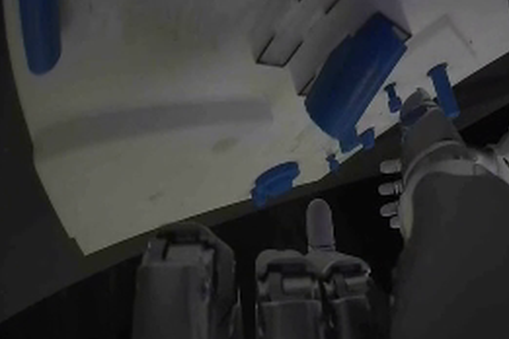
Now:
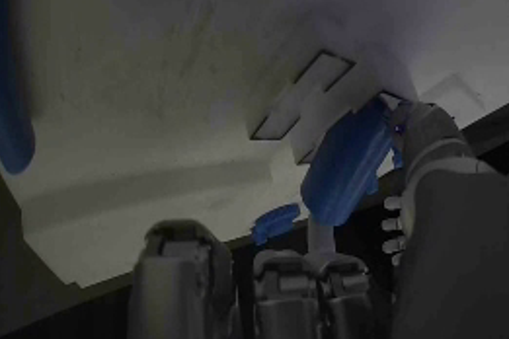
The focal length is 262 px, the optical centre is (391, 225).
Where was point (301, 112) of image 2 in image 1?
[303, 36]
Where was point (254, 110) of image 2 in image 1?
[260, 35]
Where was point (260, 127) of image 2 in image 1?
[265, 50]
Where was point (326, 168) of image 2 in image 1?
[325, 97]
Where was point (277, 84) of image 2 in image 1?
[283, 7]
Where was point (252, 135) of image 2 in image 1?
[258, 58]
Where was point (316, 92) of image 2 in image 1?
[318, 15]
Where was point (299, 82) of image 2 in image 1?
[303, 1]
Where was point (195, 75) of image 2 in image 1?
out of view
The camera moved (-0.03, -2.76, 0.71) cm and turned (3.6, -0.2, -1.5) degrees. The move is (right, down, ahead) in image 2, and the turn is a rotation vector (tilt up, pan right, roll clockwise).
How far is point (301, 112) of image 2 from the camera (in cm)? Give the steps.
Match in image 1: (303, 36)
Lens distortion: too large to triangulate
Depth by eye ≈ 11.0 cm
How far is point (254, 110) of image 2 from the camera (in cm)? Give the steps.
Match in image 1: (260, 35)
Lens distortion: too large to triangulate
Depth by eye ≈ 10.3 cm
